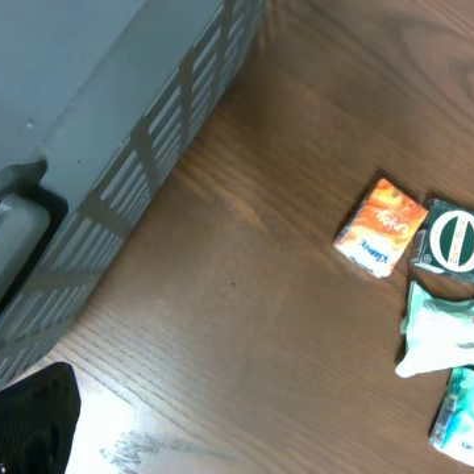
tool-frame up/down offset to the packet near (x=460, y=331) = 16.1 cm down
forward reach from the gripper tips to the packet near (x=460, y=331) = 22.3 cm
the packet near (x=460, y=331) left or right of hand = right
